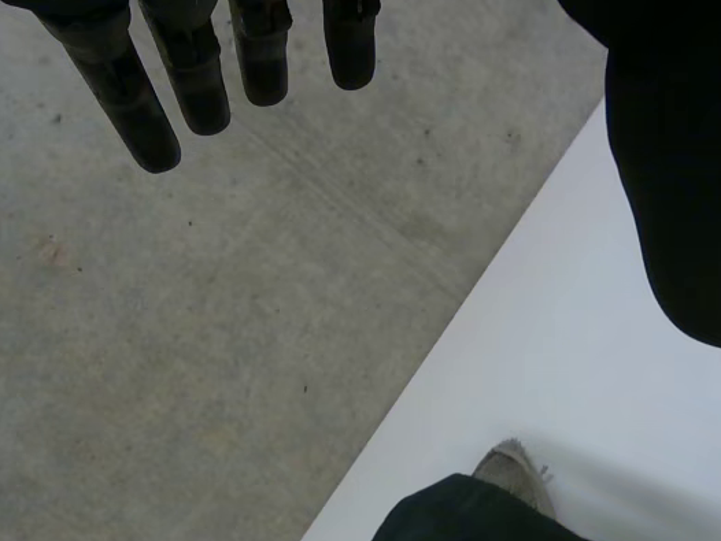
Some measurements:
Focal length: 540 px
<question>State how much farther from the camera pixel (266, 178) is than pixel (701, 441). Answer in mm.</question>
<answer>363 mm</answer>
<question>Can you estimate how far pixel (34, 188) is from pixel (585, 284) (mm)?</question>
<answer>551 mm</answer>
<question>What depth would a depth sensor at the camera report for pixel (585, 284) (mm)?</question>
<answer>456 mm</answer>
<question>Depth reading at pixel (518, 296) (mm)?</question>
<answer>552 mm</answer>
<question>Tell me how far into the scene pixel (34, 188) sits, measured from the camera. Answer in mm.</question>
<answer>565 mm</answer>
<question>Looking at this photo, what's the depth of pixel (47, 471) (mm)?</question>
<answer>549 mm</answer>
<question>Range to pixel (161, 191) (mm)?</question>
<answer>597 mm</answer>
